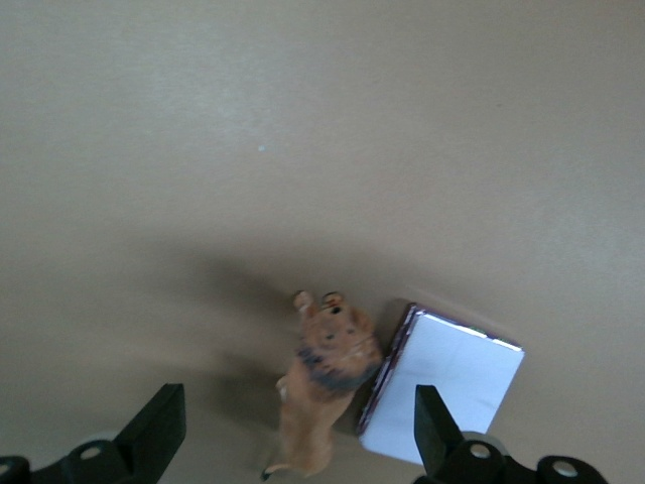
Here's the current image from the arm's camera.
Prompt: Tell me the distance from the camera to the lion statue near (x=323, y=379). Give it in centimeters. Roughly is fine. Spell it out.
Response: Sixteen centimetres

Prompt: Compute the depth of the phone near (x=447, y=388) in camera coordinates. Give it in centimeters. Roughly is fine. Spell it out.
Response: Twenty-three centimetres

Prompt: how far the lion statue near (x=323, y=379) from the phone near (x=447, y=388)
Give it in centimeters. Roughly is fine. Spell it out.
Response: Ten centimetres

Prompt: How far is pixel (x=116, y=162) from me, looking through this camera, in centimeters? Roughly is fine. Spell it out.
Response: Nineteen centimetres

